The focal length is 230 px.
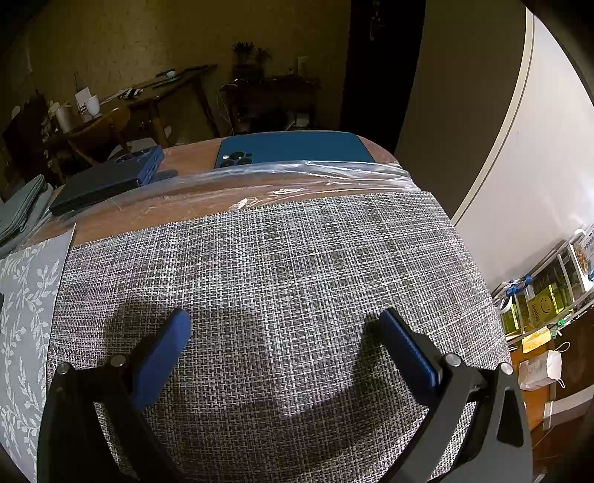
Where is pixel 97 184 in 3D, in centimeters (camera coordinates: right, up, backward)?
(-19.2, 6.7, -16.6)

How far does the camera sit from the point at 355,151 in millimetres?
192

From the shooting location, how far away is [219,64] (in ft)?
3.539

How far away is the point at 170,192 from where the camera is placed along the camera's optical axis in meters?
0.165

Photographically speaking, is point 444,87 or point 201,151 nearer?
point 201,151

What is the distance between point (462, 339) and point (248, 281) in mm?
135

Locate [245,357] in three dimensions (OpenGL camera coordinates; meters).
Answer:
(-0.020, -0.052, -0.101)

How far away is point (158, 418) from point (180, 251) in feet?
0.338

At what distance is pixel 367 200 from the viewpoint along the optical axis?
0.162 m

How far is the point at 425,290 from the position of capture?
12.0 centimetres

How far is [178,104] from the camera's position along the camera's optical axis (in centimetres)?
129.6

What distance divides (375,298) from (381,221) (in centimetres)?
6.0

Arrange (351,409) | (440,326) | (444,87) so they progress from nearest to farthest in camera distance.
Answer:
(351,409) < (440,326) < (444,87)

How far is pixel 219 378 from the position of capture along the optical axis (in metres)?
0.095

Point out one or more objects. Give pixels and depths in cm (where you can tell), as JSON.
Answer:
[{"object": "blue phone", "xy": [293, 149], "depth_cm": 19.0}, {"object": "plastic wrap", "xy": [282, 182], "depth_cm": 17.0}, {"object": "grey woven mat", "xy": [282, 260], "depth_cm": 13.3}, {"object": "shelf", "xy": [550, 297]}]

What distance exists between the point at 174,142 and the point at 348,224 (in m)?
1.906

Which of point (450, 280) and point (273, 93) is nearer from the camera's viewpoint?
point (450, 280)

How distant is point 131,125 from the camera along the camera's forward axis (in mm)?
857
